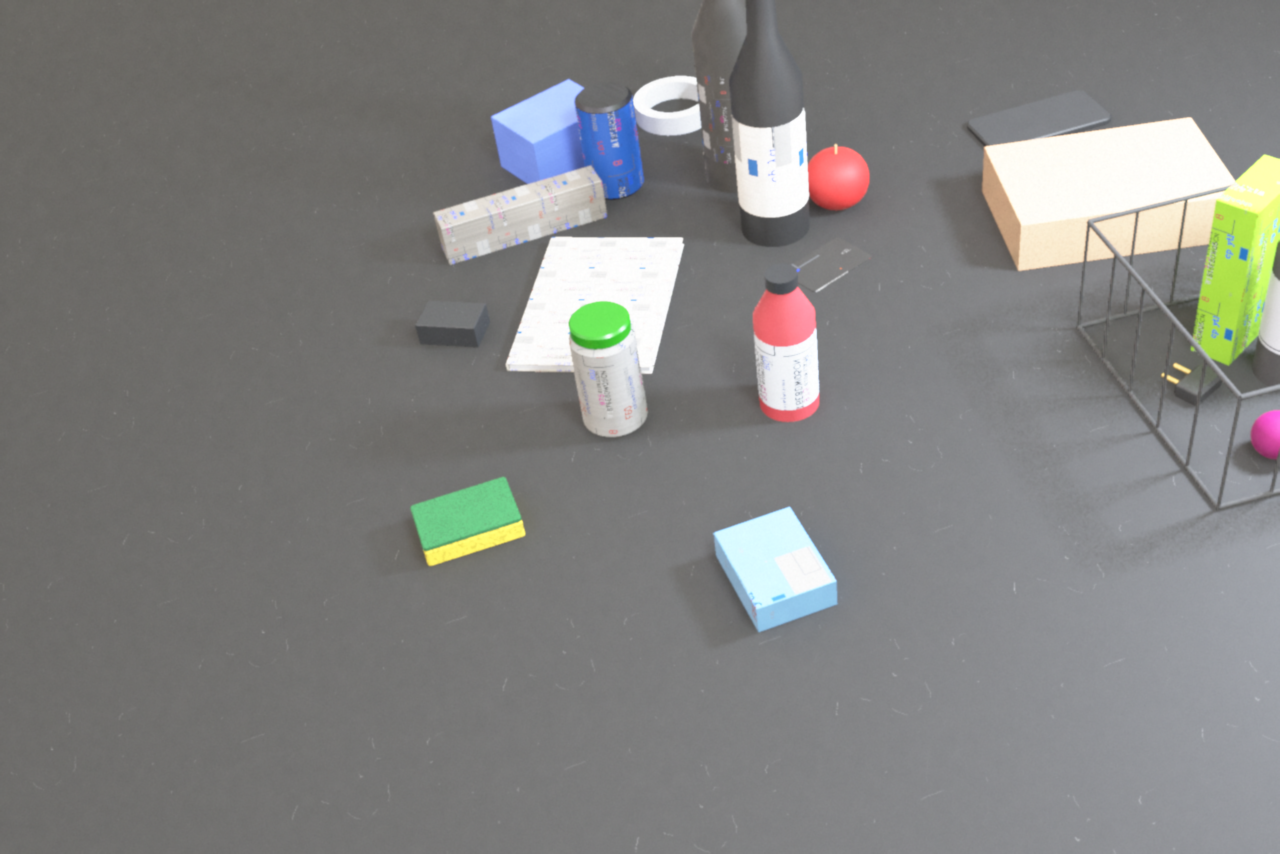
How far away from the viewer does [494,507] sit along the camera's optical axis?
1.352 meters

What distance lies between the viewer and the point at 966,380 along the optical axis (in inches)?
56.77

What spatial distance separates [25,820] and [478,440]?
1.716 ft

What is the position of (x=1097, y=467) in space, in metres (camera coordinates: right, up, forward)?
(0.409, -0.036, 1.336)

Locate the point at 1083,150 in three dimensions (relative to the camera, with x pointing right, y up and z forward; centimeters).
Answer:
(47.6, 29.7, 160.4)

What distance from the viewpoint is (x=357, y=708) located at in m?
1.232

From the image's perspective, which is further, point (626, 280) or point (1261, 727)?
point (626, 280)

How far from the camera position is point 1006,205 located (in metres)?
1.570

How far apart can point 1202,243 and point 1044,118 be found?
28.5 centimetres

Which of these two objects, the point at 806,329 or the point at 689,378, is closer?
the point at 806,329

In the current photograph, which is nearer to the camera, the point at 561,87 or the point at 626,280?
the point at 626,280

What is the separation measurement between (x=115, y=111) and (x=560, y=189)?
0.750 meters

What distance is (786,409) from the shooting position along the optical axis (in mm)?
1418

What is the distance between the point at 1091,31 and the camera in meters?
1.904

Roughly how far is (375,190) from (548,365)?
0.440m

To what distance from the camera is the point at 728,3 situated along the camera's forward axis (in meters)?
1.588

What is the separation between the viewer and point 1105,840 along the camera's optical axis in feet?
3.490
